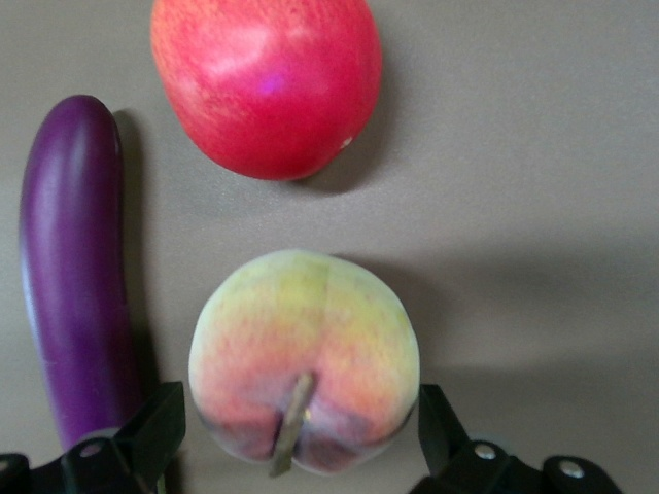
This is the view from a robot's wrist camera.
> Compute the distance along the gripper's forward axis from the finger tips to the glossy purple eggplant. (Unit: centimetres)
In the gripper's forward direction, the gap from the tips to the glossy purple eggplant measures 1.4 cm.
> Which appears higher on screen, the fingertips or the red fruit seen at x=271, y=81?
In the shot, the red fruit seen at x=271, y=81 appears higher than the fingertips.
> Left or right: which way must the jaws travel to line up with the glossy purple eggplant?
The glossy purple eggplant is positioned to the gripper's left.
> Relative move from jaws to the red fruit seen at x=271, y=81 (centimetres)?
I can touch the red fruit seen at x=271, y=81 with my fingertips by moving 0.7 cm left, 11.3 cm up and 3.5 cm back.
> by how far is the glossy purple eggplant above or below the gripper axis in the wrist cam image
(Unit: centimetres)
The gripper's vertical error to the glossy purple eggplant, expressed in its own frame, is 4.1 cm up.
